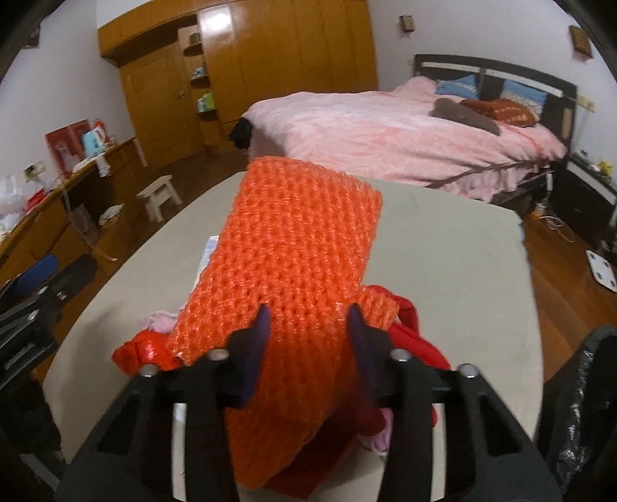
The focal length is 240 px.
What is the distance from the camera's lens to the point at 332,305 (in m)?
0.109

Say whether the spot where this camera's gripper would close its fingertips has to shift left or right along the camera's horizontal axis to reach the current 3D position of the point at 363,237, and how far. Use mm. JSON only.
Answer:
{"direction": "right", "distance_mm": 29}

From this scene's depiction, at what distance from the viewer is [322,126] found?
1.939 ft

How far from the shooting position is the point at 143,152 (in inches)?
102.69

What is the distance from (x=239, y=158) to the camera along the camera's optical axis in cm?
236.9

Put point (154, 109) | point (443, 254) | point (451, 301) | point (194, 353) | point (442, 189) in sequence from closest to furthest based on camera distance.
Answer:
point (194, 353) → point (451, 301) → point (443, 254) → point (442, 189) → point (154, 109)

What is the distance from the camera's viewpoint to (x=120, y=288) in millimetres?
268

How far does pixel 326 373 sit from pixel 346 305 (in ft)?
0.110

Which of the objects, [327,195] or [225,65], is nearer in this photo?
[327,195]

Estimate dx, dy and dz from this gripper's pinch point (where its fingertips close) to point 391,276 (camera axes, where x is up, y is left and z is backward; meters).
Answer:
(0.014, -0.082, -0.097)

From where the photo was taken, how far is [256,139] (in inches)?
52.02

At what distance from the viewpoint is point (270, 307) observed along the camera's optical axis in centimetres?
10.7

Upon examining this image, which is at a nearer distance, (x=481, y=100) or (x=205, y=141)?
(x=481, y=100)

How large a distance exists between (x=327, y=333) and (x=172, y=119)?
364.4 cm

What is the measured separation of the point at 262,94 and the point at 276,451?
10.305 ft

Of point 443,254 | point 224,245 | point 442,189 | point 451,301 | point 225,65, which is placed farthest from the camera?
point 225,65

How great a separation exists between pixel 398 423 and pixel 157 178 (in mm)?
3365

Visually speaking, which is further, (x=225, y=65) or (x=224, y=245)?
(x=225, y=65)

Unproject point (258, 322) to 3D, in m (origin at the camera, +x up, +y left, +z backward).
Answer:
(-0.029, 0.021, -0.095)

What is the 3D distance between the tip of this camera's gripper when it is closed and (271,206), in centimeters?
6.8

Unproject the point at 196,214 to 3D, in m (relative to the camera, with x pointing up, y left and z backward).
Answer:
(0.069, 0.204, -0.387)

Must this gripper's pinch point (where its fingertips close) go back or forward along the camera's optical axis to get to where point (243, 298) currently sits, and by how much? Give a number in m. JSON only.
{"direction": "back", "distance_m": 0.020}

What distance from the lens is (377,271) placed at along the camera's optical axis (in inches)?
9.19

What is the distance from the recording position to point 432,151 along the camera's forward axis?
1.856 ft

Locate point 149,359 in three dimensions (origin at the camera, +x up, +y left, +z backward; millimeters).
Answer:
(-79, 119, -133)

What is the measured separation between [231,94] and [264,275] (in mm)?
3030

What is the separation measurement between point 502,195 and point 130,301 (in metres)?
1.213
